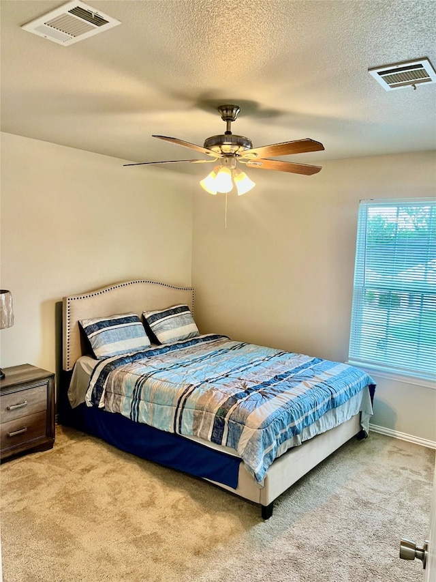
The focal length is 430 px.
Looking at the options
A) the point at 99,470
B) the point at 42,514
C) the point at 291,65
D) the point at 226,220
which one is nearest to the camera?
the point at 291,65

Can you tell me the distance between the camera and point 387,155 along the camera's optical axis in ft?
12.4

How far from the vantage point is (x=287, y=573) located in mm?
2180

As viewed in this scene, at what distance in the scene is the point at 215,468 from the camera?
276 centimetres

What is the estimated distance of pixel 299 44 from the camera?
1.80 m

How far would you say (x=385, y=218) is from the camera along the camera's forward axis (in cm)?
384

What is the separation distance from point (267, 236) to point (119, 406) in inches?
91.8

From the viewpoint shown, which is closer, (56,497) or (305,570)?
(305,570)

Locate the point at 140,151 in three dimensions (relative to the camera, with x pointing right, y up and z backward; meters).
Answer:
(-0.70, 1.26, -3.88)

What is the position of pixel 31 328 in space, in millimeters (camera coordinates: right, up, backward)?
(-1608, -323, -3711)

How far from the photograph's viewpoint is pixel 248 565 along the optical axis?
7.29ft

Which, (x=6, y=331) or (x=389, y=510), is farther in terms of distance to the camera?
(x=6, y=331)

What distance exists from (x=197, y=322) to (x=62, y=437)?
212 cm

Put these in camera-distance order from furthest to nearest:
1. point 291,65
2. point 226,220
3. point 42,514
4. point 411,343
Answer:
point 226,220, point 411,343, point 42,514, point 291,65

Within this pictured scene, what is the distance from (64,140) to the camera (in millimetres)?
3609

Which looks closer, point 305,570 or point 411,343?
point 305,570

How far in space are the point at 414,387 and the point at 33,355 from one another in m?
3.34

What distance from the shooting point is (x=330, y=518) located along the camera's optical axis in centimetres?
265

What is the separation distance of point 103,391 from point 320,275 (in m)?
2.30

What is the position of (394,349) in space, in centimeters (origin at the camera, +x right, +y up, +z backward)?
(158, -53, -387)

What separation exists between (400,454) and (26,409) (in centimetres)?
298

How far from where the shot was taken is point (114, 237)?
4355 mm

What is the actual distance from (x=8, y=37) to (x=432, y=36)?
68.3 inches
